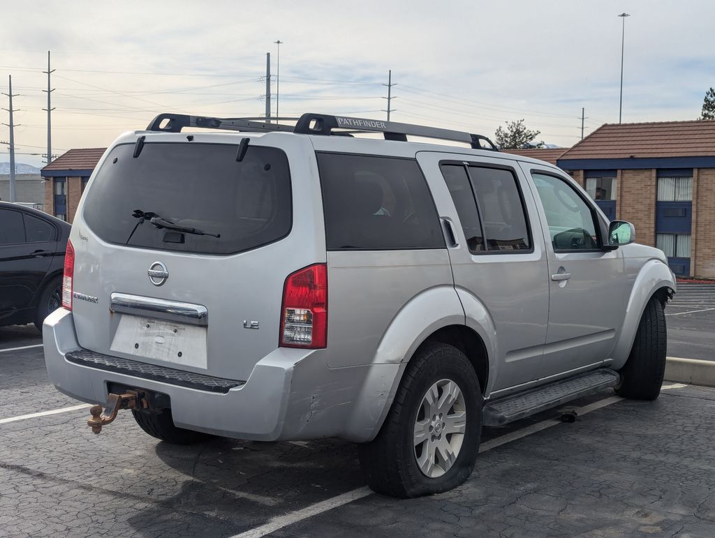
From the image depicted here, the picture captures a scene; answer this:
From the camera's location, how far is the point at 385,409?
13.9 feet

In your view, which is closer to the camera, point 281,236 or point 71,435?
point 281,236

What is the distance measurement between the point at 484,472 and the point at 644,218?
3566 centimetres

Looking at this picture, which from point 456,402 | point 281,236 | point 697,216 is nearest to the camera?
point 281,236

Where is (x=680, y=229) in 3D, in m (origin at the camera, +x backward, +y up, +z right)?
(-37.81, 1.80, 14.57)

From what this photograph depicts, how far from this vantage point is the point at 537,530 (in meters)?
4.12

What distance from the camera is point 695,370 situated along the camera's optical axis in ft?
25.5

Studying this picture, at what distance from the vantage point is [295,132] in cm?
426

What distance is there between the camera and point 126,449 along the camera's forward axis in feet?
17.9

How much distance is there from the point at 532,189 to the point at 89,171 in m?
54.7

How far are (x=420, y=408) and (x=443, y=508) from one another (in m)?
0.53

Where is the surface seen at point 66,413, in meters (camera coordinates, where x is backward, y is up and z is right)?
(-6.38, -1.10, -2.22)

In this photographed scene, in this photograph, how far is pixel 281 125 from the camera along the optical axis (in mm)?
5422

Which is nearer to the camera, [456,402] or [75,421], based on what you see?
[456,402]

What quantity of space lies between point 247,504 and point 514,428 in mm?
2450

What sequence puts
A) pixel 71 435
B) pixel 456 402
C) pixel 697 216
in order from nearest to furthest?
pixel 456 402 < pixel 71 435 < pixel 697 216

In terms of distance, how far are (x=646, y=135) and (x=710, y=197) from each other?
399cm

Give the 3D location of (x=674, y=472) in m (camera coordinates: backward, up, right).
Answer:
(-5.08, -1.24, 1.92)

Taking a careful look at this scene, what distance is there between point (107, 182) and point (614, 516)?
328 cm

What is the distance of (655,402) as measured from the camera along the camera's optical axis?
7.04 meters

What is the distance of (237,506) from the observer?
4395 millimetres

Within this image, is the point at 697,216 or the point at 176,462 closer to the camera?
the point at 176,462

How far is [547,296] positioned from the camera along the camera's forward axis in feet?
18.1
